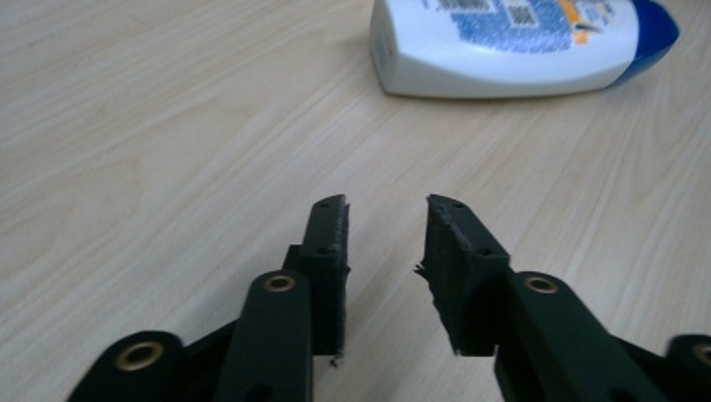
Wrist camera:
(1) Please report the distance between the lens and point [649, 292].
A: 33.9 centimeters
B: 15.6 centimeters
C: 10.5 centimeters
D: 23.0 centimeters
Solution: B: 15.6 centimeters
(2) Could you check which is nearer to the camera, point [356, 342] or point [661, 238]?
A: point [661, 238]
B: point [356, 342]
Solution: B: point [356, 342]
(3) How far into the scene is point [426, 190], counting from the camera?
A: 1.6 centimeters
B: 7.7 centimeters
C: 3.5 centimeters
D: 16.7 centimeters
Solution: D: 16.7 centimeters
